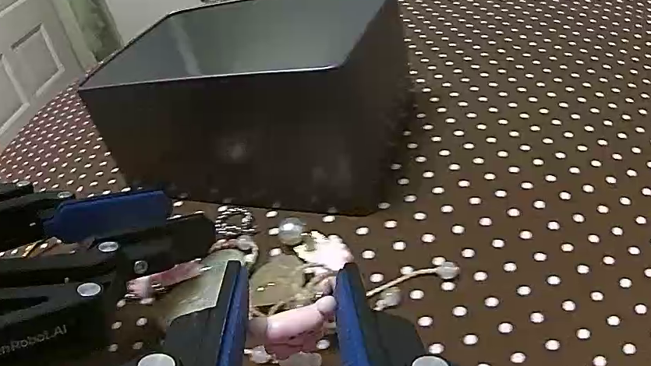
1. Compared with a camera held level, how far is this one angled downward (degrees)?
39°
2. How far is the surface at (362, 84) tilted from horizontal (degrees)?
89°
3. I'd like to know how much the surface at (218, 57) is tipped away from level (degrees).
2°
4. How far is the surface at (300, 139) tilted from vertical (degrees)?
1°
